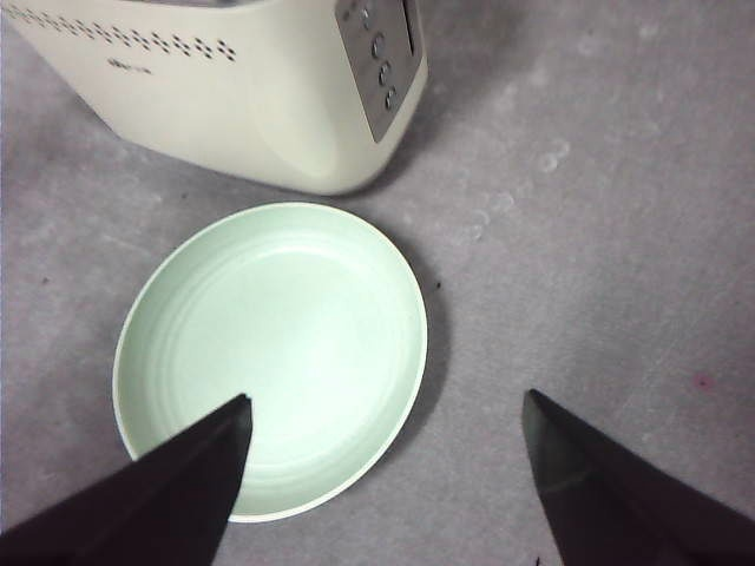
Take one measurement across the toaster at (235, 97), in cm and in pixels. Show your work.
Physical size: about 24.2 cm
Edges: (80, 97), (420, 97)
Apparent size = 420 - 80 = 340 px
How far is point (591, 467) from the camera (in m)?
0.088
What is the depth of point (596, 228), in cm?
34.6
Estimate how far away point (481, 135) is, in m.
0.392
